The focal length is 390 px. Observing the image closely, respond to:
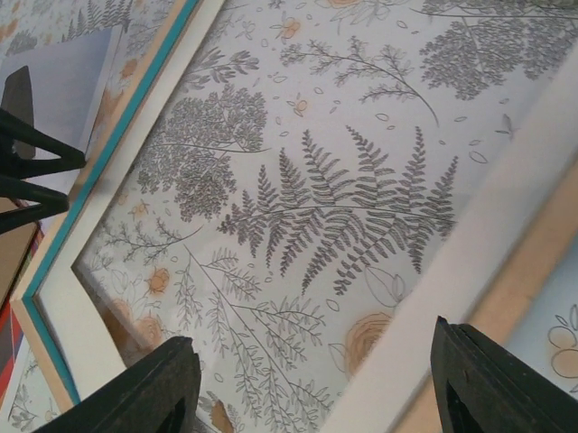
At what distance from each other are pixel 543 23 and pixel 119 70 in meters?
0.36

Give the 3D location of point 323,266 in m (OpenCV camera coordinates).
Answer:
(0.020, 0.028, 0.219)

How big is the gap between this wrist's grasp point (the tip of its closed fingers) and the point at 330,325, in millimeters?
118

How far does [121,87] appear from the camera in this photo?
0.38m

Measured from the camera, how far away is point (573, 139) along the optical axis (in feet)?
0.53

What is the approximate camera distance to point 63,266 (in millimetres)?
354

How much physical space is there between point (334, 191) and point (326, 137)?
36 mm

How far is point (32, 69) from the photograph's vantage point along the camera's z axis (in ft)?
1.67

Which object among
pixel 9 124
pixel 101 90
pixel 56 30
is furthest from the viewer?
pixel 56 30

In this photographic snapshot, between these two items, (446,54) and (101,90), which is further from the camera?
(101,90)

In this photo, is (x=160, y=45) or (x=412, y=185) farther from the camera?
(x=160, y=45)

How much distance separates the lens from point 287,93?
0.27 m

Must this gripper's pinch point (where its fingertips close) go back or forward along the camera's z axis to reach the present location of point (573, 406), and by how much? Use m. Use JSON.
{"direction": "back", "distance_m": 0.042}

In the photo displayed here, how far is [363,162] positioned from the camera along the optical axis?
221 mm

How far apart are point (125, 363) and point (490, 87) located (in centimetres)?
29.8

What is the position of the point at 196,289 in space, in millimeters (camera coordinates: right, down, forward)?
(-63, 50, 268)

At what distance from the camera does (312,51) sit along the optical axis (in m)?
0.26

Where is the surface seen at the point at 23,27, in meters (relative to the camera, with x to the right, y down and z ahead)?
(-0.373, -0.266, 0.562)

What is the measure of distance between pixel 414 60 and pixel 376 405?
0.19 meters

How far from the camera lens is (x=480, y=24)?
20.2cm

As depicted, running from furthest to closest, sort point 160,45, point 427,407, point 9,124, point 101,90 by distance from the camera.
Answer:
point 101,90
point 160,45
point 9,124
point 427,407

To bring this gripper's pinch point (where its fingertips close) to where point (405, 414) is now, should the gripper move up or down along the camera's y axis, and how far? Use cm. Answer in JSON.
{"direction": "down", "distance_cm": 5.6}

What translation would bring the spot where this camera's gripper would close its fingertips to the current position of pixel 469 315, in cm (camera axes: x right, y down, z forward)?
(7.4, 0.9, 7.3)

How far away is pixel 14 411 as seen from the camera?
35.1 cm

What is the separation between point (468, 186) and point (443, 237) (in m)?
0.03

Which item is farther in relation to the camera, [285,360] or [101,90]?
[101,90]

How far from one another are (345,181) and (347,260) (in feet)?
0.15
